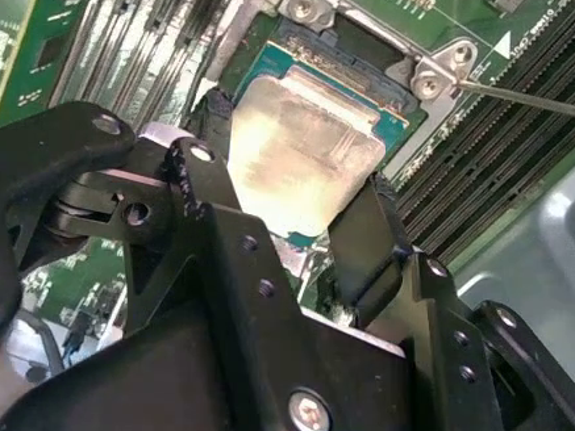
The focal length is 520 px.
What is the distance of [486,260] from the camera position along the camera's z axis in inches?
8.22

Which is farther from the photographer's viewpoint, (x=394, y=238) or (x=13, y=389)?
(x=394, y=238)

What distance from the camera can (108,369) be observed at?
6.2 cm

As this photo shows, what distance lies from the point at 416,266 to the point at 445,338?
2.8cm

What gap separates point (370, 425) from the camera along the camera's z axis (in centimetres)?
7.6

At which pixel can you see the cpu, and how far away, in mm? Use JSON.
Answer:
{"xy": [305, 147], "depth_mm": 141}

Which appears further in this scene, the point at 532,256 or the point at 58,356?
the point at 58,356

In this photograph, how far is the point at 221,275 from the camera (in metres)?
0.077

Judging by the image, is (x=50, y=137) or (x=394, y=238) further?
(x=394, y=238)

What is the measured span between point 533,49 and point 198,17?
103mm

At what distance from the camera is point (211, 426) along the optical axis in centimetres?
6.3

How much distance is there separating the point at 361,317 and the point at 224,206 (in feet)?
0.171

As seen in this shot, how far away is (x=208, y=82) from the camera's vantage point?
0.164 m

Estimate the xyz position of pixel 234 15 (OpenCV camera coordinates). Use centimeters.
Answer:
(-1.6, -6.0, 15.1)

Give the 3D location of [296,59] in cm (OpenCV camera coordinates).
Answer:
(0.2, -4.1, 13.5)

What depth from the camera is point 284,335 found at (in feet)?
0.237

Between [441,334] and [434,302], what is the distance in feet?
0.034

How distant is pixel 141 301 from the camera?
3.90 inches
